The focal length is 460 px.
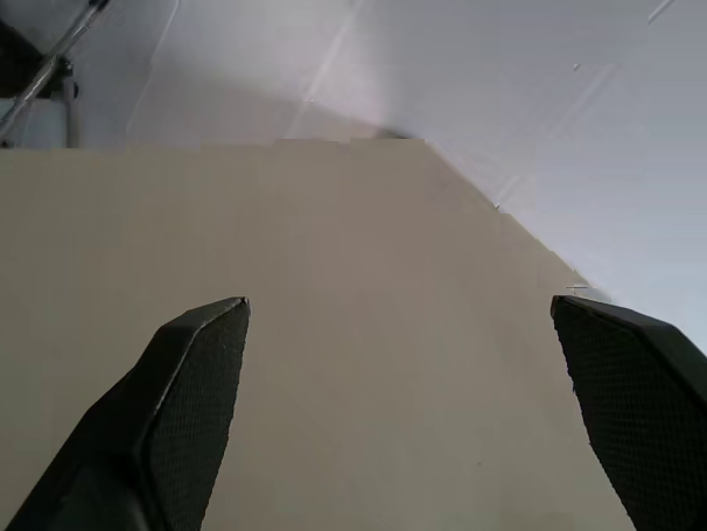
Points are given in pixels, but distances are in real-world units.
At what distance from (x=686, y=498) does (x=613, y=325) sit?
0.03m

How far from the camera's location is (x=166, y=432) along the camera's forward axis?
6.2 centimetres

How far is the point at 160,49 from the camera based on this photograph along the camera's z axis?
0.90 meters

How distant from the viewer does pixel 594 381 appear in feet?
0.28

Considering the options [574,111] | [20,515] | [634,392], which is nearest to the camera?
[20,515]

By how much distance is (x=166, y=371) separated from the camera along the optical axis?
66mm

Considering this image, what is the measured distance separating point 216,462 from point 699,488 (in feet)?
0.24

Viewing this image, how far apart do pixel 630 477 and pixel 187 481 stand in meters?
0.07

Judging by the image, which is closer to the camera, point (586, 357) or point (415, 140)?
point (586, 357)

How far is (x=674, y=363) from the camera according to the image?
0.07 m

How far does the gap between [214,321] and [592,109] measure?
77.9 cm

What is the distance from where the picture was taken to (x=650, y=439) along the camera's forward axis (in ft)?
0.23

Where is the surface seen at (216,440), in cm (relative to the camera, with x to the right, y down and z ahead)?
(-2.5, 3.2, 8.2)

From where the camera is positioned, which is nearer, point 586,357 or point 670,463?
point 670,463

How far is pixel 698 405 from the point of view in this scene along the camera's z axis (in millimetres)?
62

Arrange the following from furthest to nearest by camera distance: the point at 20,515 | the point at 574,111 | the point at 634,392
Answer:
the point at 574,111, the point at 634,392, the point at 20,515

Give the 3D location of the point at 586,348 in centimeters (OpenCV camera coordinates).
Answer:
(4.6, 1.6, 9.0)

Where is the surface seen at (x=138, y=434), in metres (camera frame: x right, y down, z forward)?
(-0.027, 0.021, 0.057)

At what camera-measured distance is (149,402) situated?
61 mm

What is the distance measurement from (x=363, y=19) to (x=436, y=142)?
0.817 feet

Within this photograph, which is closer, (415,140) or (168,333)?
(168,333)

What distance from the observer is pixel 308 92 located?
0.84 metres
